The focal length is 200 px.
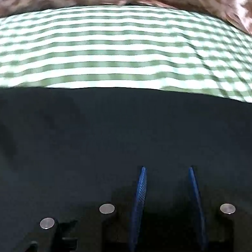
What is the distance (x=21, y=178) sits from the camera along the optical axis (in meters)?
0.134

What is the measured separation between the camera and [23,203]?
0.407ft

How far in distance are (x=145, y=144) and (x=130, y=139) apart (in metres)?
0.013

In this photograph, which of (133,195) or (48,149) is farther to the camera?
(48,149)

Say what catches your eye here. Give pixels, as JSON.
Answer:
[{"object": "black pants", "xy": [168, 130]}]

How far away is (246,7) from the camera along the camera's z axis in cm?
35.2

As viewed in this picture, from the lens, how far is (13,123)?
15.3 cm

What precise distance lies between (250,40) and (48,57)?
0.439 m

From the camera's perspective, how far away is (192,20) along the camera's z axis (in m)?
0.372

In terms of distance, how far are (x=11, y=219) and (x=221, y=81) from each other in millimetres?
306

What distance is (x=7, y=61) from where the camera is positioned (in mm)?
247

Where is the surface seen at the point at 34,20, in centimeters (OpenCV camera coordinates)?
(-19.2, -20.2, 32.5)

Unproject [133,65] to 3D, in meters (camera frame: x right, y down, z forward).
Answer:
(0.009, -0.081, 0.260)

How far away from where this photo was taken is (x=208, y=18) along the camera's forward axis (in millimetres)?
395

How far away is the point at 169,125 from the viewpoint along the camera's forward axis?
16.7cm

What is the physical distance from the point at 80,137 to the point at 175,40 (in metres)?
0.256

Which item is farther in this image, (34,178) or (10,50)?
(10,50)
